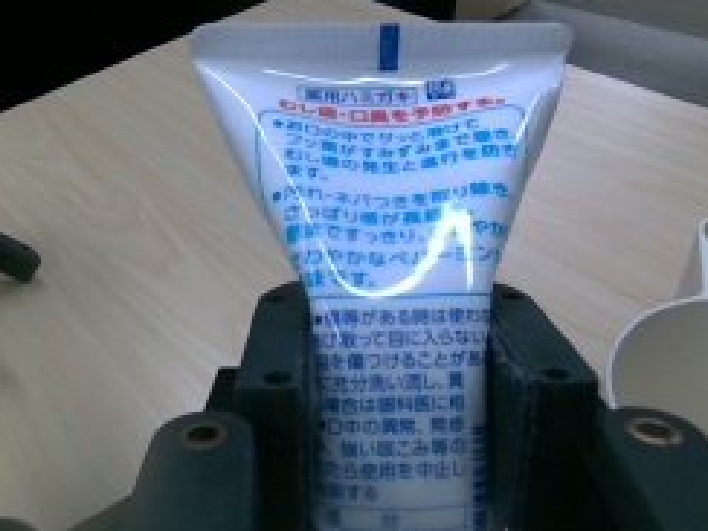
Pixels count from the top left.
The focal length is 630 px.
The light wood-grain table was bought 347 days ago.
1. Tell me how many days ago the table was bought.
The table was bought 347 days ago.
2. Is pixel 425,213 less than 60 millimeters from the camera? Return a boolean.
false
3. Identify the one closer to the camera: the tube at 387,221 or pixel 24,230.
tube at 387,221
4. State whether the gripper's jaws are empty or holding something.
Holding something
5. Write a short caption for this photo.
A dark gripper holds a white tube with Japanese text above a light wood-grain surface.
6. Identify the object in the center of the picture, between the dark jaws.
It is a white toothpaste tube printed with blue and red Japanese text.
